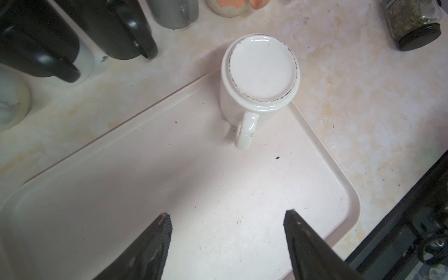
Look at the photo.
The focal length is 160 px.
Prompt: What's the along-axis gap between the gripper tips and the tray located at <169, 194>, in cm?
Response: Looks like 8.8 cm.

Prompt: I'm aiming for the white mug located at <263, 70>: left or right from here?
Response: I'm going with right.

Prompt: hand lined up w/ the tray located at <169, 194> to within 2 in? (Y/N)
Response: N

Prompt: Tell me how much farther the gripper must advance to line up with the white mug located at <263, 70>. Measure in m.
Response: Around 0.103 m forward.

